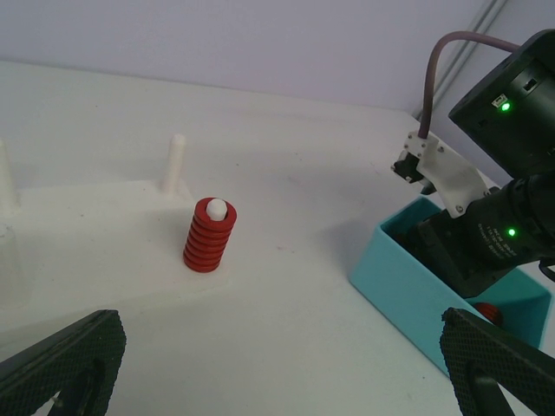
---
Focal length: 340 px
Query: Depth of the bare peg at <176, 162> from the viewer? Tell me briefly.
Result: That's 28.7 centimeters.
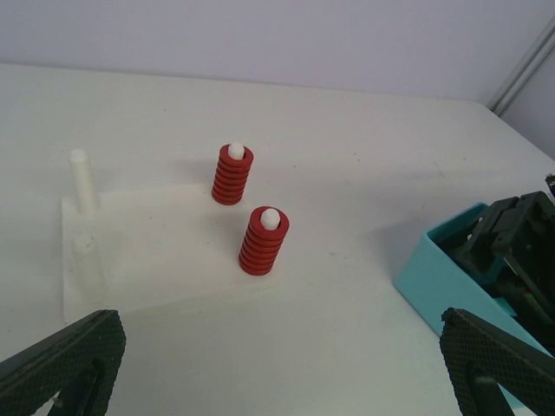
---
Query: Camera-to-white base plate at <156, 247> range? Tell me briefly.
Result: It's 27.1 centimeters away.
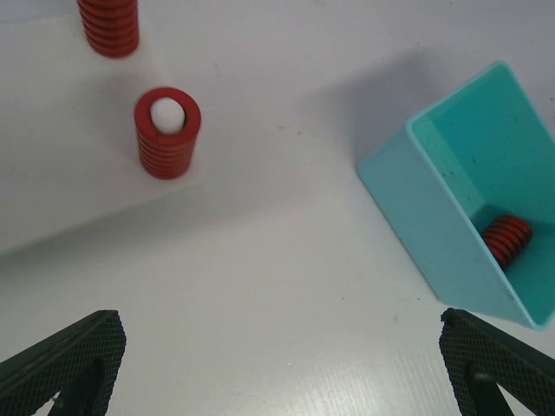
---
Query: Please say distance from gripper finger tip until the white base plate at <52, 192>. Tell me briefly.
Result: 15.3 centimeters from the fingertips.
